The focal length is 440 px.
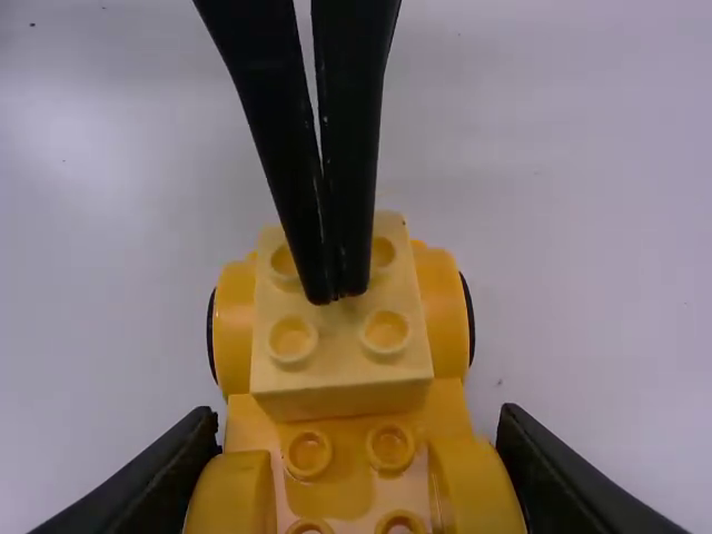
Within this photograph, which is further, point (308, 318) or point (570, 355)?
point (570, 355)

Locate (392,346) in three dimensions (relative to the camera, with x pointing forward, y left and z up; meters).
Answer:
(0.076, -0.006, -0.013)

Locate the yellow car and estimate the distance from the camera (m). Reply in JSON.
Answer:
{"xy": [452, 417], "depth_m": 0.088}

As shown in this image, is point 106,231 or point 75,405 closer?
point 75,405

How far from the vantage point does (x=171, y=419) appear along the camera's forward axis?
0.112 m

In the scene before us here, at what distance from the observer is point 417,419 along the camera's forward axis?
0.087 meters

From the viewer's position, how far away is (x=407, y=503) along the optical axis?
79 millimetres

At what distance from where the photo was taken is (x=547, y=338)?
0.122 metres

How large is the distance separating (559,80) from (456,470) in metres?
0.192

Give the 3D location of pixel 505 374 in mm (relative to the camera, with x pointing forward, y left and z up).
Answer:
(116, -40, -27)

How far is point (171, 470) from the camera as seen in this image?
0.068 meters

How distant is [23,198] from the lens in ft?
0.537

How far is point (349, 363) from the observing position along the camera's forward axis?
0.244 feet

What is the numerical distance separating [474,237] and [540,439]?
0.081 m

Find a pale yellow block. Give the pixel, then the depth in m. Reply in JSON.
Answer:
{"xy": [335, 366], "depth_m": 0.074}

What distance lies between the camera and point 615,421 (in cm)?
10.8

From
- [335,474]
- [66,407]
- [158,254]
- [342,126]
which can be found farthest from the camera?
[158,254]

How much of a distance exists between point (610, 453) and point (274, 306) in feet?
0.287
